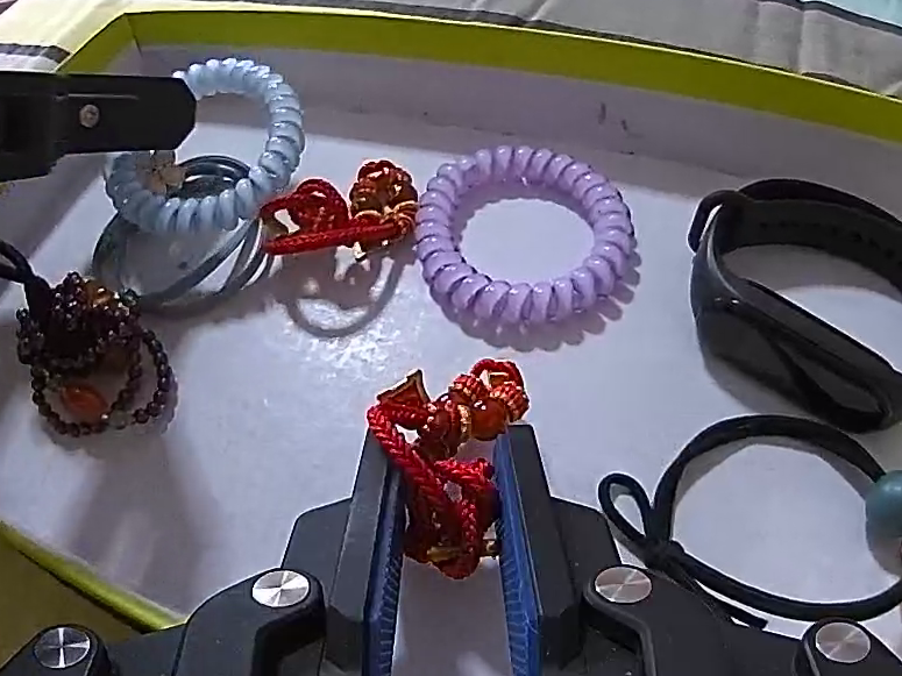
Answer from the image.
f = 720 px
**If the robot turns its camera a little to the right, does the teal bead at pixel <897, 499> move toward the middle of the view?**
yes

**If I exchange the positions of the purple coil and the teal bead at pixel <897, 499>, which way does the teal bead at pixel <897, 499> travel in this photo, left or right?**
left

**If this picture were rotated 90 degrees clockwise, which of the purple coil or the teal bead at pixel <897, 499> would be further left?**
the teal bead

